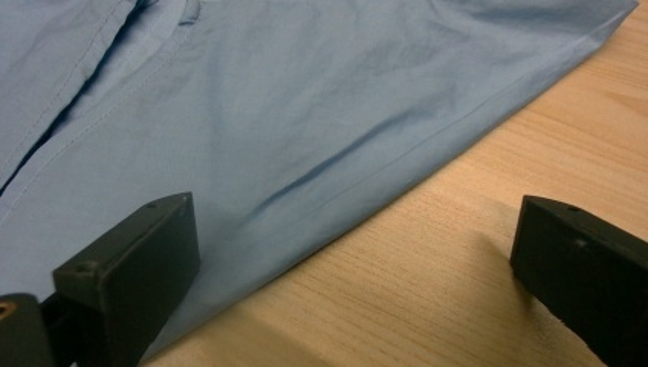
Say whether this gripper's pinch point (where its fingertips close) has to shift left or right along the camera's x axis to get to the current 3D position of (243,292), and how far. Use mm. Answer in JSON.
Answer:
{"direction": "left", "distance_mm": 31}

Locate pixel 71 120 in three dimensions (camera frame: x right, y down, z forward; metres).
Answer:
(-0.091, -0.023, 0.119)

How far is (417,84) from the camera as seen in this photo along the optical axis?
4.97 inches

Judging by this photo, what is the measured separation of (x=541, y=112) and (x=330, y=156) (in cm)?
8.0

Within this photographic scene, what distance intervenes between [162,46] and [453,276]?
0.14m

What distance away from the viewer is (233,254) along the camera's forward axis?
0.10 m

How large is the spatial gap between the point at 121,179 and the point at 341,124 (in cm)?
7.6

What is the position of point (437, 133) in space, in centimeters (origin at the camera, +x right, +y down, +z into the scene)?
(4.0, -1.7, 11.6)

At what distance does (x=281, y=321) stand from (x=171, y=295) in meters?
0.03

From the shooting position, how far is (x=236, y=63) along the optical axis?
13.1cm

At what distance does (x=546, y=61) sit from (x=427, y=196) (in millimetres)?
80

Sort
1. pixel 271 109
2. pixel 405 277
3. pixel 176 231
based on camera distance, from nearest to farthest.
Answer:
1. pixel 176 231
2. pixel 405 277
3. pixel 271 109

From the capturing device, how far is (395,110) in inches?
4.76

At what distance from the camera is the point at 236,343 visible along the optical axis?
0.09 metres

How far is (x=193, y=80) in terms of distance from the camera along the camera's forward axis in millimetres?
126

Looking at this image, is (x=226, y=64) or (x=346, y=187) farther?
(x=226, y=64)

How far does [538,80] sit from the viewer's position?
12.7cm

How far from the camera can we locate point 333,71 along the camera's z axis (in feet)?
0.42

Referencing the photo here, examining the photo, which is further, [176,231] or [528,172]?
[528,172]

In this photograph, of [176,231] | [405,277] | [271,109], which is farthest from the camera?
[271,109]

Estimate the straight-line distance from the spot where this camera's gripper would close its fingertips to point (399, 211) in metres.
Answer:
0.02

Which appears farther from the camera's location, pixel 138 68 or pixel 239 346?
pixel 138 68

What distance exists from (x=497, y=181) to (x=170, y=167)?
0.355 feet

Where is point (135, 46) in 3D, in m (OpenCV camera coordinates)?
(-0.077, -0.056, 0.135)

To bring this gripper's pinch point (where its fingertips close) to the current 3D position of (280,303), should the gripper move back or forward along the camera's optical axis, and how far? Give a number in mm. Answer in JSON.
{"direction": "back", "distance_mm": 20}

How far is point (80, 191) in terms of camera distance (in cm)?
10.6

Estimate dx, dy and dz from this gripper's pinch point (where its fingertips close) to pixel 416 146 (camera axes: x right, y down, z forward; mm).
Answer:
(23, -19, 2)
